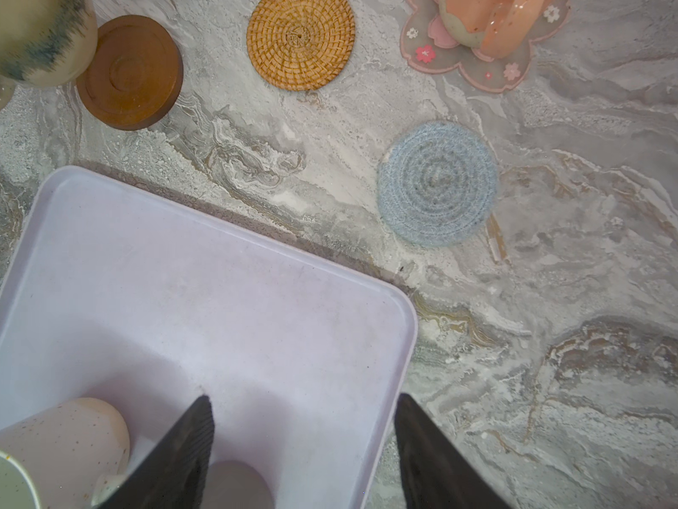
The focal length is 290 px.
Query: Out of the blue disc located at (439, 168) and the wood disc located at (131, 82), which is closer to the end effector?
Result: the blue disc
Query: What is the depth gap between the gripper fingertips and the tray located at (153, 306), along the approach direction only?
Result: about 160 millimeters
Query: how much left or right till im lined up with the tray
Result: left 142 millimeters
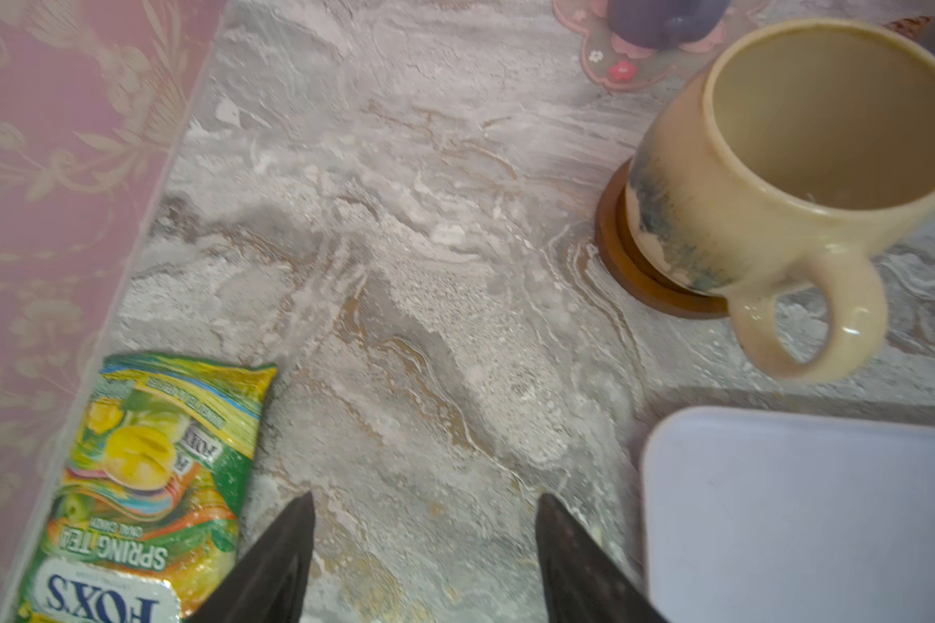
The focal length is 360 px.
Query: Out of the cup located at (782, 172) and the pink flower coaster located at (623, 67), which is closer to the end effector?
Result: the cup
